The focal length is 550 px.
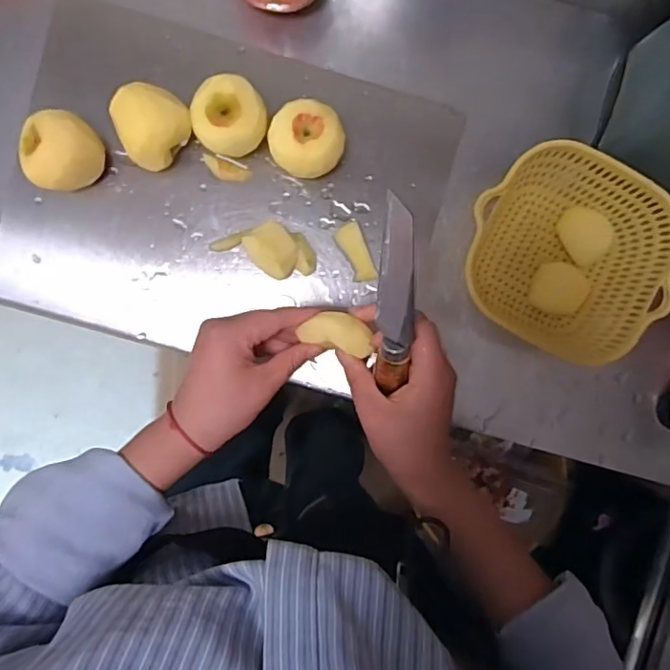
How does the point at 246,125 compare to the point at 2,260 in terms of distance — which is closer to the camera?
the point at 246,125

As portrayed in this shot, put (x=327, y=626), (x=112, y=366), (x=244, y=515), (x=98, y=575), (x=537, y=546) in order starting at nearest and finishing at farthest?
(x=327, y=626)
(x=98, y=575)
(x=244, y=515)
(x=537, y=546)
(x=112, y=366)

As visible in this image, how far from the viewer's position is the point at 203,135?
1.565 feet

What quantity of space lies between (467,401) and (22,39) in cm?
54.7

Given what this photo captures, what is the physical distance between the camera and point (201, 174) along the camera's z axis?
0.526m

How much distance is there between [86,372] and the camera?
4.244 feet

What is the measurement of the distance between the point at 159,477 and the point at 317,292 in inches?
9.43

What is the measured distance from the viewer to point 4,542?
335 millimetres

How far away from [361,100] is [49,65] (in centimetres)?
29.4

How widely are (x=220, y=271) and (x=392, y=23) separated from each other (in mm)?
290

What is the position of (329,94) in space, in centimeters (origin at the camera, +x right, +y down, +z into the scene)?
(-0.5, -22.7, 51.9)

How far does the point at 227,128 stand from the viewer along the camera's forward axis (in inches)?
18.33

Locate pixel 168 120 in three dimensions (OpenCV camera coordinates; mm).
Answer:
(-141, -181, 466)

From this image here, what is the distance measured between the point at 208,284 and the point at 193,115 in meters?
0.151

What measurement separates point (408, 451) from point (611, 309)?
0.274 metres

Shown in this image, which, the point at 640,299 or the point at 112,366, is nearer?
the point at 640,299

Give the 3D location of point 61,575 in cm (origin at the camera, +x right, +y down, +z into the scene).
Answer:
(-16.7, 14.6, 33.6)

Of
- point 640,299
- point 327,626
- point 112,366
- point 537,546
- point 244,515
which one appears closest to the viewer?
point 327,626

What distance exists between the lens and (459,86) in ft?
1.746

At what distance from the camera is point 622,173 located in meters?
0.480

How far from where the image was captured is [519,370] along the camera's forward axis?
54.8 centimetres

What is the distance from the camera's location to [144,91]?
18.64 inches
